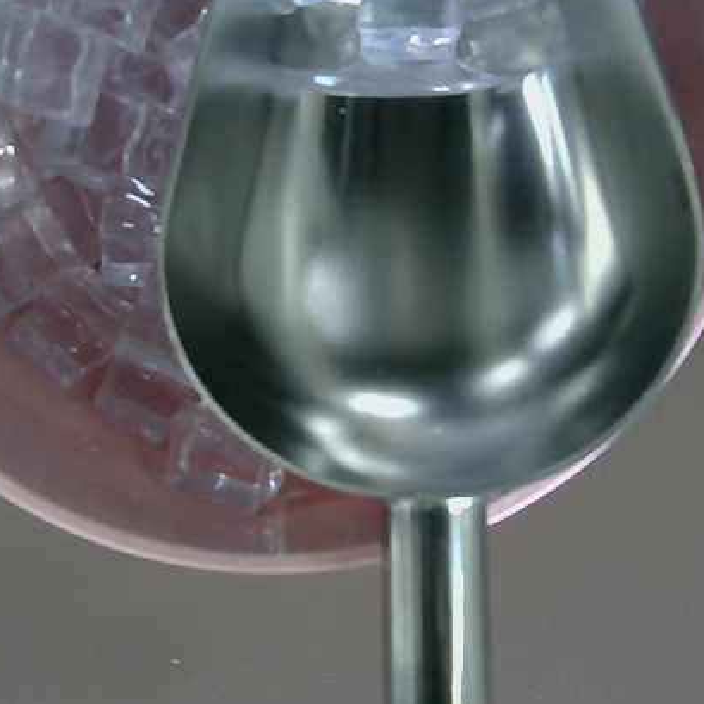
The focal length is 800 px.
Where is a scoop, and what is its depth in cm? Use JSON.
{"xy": [434, 274], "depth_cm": 13.5}
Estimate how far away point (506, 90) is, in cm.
14.2
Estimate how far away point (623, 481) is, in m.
0.248
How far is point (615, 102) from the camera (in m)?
0.147
